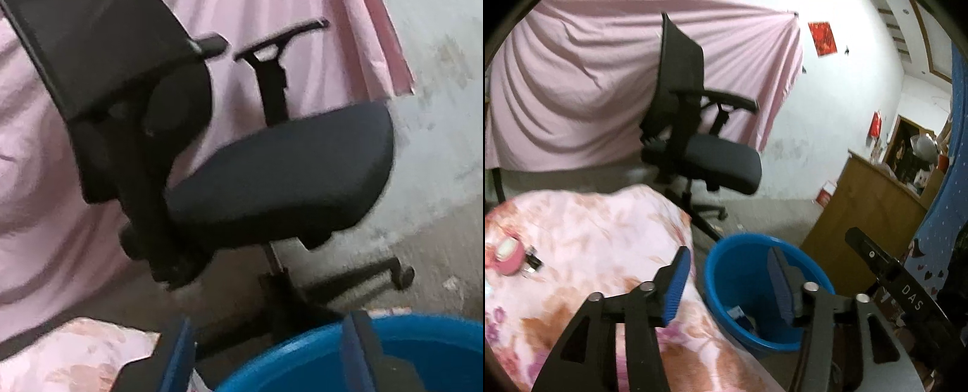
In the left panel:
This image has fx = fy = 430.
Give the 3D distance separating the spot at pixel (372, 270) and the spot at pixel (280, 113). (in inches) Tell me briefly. Estimated: 17.8 inches.
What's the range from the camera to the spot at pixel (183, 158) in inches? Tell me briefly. Maybe 40.8 inches.
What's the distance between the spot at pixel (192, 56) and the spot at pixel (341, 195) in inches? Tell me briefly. About 9.3 inches.
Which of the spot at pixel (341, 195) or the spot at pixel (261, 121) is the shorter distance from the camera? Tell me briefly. The spot at pixel (341, 195).
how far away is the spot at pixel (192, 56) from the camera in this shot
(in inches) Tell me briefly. About 16.3 inches.
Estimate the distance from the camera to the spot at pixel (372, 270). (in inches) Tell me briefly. Depth: 41.2 inches.
